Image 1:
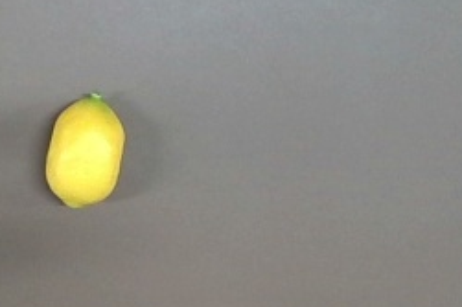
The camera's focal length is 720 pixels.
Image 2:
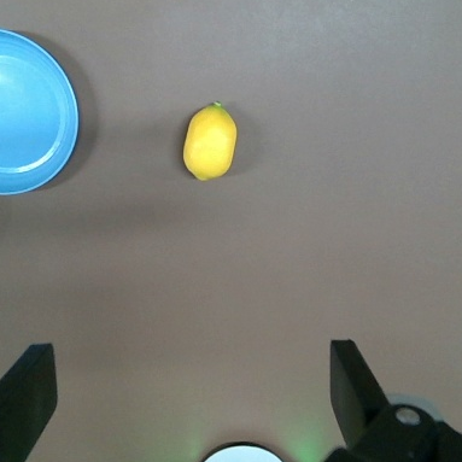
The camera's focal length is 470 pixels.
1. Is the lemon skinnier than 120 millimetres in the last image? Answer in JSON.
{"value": true}
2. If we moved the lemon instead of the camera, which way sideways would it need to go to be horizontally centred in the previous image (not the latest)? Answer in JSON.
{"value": "right"}
